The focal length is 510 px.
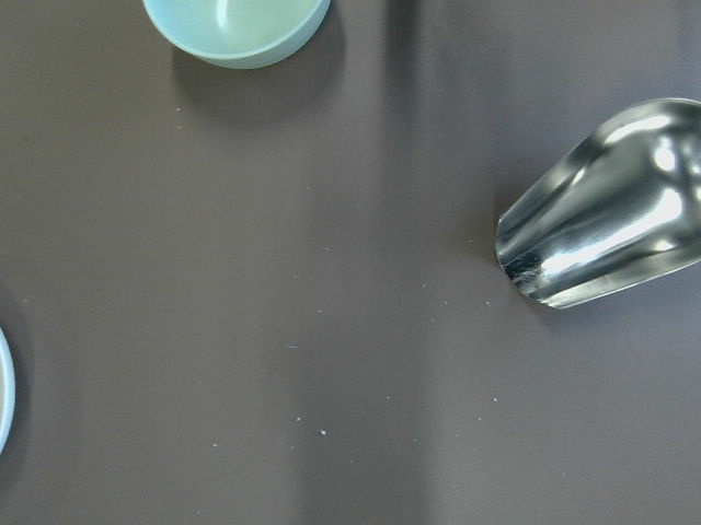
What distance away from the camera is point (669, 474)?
1.021ft

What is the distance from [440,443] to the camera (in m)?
0.34

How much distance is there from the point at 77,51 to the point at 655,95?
43.3 cm

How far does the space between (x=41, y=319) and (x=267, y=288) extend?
184 mm

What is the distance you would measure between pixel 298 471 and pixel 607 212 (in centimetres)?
26.4

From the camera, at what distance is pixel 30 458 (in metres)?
0.38

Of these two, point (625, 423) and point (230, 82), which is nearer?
point (625, 423)

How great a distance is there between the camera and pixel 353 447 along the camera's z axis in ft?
1.13

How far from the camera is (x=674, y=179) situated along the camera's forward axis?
30.1 cm

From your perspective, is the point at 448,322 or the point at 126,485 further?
the point at 126,485

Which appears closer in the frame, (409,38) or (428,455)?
(428,455)

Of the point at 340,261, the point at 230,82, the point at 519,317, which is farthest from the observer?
the point at 230,82

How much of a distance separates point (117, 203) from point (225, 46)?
14.4cm

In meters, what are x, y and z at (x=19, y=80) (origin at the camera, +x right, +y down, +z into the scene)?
(-0.274, -0.149, 0.414)

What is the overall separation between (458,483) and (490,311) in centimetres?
11.5

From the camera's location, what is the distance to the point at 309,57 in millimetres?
375

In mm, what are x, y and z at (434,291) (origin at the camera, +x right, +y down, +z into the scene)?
(56, 21, 345)

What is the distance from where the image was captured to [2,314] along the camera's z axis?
0.40 metres

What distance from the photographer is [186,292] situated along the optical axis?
374 millimetres

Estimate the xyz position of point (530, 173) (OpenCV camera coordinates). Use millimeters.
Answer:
(121, -59, 342)

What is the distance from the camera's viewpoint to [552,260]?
320 millimetres

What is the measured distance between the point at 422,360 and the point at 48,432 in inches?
11.30

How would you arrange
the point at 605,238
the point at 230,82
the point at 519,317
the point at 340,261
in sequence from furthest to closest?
the point at 230,82, the point at 340,261, the point at 519,317, the point at 605,238
